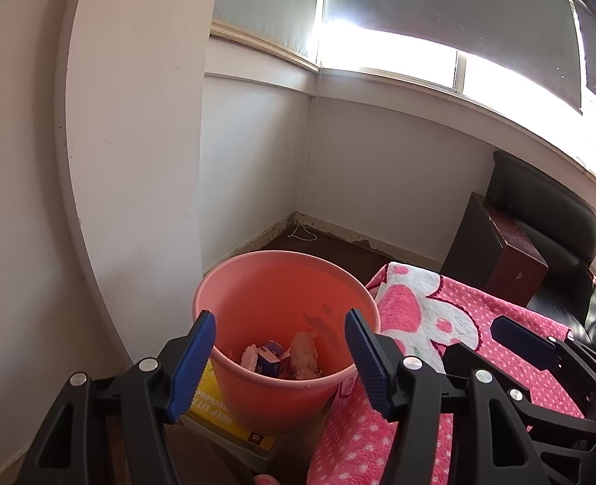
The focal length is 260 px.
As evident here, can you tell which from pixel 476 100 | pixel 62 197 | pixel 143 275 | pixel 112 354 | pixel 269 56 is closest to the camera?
pixel 62 197

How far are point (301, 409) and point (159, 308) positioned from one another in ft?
1.314

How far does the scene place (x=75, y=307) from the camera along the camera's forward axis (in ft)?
1.279

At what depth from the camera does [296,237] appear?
153.1cm

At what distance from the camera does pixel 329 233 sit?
63.44 inches

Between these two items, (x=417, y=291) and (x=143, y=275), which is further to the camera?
(x=143, y=275)

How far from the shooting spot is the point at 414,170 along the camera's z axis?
1224 mm

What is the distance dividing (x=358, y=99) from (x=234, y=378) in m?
1.342

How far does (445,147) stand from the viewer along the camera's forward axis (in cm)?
109.6

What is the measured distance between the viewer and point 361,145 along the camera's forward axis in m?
1.296

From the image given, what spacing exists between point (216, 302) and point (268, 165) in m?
0.963

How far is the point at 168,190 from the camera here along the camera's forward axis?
1.441ft

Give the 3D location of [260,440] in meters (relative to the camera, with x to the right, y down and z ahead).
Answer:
(-0.056, 0.321, 0.326)

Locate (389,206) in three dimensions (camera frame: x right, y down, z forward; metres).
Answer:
(0.513, -0.201, 1.375)

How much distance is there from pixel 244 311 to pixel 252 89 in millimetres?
849

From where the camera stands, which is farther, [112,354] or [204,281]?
[112,354]

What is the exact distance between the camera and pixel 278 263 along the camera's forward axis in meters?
0.392

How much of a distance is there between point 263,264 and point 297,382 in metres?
0.208

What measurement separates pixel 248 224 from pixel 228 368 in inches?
40.72

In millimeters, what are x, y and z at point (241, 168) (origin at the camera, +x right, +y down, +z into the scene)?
(-228, -305, 1011)

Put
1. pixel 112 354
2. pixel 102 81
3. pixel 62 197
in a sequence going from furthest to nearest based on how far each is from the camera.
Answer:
1. pixel 112 354
2. pixel 62 197
3. pixel 102 81

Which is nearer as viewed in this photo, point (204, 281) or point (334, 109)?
point (204, 281)

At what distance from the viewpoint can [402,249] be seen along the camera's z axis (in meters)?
1.444
